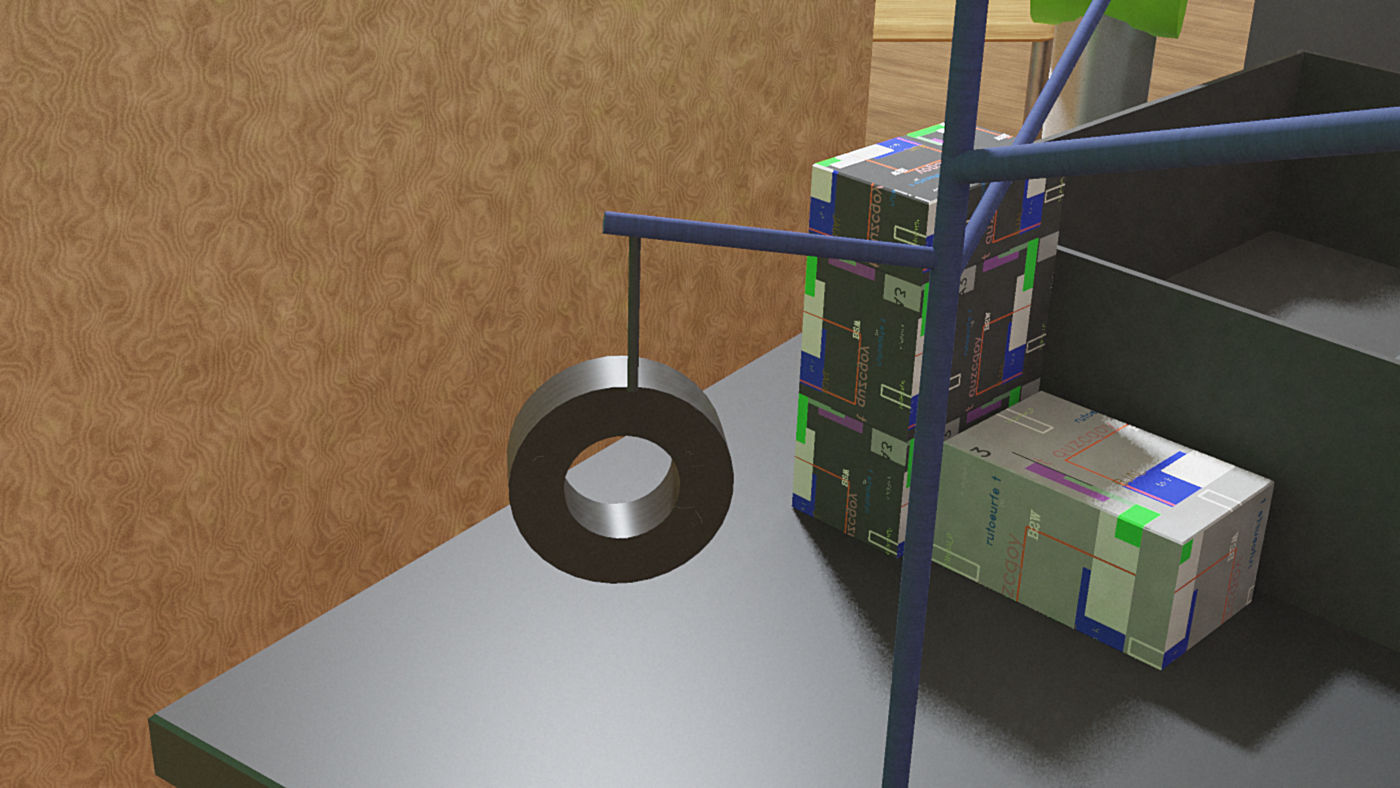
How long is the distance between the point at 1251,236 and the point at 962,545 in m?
0.47

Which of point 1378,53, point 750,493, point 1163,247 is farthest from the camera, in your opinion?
point 1378,53

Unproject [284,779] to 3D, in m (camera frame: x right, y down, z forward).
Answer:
(-0.147, 0.136, 0.631)

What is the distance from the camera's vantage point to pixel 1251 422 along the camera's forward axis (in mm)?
743

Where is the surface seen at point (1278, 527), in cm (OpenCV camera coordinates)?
(24.2, 5.6, 74.8)

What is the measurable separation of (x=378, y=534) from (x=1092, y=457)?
0.53 meters

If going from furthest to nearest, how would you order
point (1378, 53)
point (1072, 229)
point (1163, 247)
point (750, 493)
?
point (1378, 53)
point (1163, 247)
point (1072, 229)
point (750, 493)

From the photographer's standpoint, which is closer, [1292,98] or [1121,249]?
[1121,249]

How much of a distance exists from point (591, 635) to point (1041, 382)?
0.24 meters

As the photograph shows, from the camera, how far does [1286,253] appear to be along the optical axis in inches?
43.88

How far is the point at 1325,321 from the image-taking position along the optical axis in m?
1.02

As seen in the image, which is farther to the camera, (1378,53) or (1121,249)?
(1378,53)

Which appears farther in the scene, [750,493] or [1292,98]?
[1292,98]

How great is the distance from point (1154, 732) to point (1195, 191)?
1.561 feet

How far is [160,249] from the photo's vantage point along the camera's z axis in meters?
0.91

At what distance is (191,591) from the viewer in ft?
3.28

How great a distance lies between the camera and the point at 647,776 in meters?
0.64

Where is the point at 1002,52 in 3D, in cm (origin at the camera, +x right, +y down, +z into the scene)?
(64.9, -73.2, 383.2)

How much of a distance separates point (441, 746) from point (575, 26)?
0.61 m

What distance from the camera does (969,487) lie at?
0.75 metres

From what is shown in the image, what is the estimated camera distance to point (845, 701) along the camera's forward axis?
26.90 inches

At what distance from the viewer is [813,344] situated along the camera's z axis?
774mm

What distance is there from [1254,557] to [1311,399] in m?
0.07
